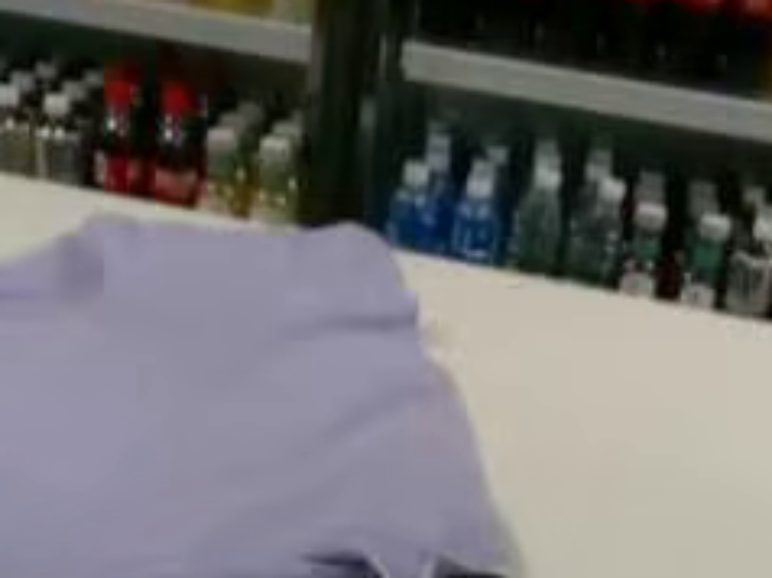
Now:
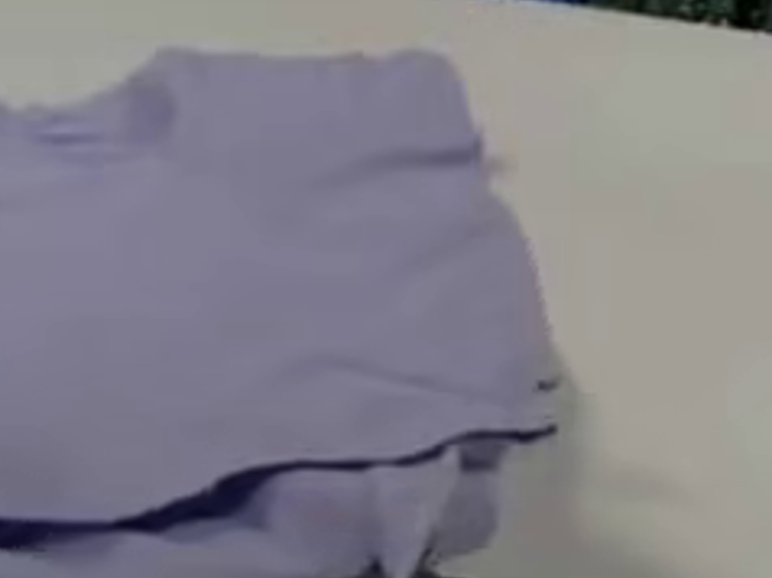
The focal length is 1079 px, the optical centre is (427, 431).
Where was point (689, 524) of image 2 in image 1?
out of view
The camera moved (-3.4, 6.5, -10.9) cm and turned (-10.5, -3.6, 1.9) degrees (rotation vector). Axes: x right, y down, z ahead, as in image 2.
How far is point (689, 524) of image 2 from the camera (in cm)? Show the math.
Same point in image 1: out of view, so can't triangulate
Depth by eye: about 33.7 cm
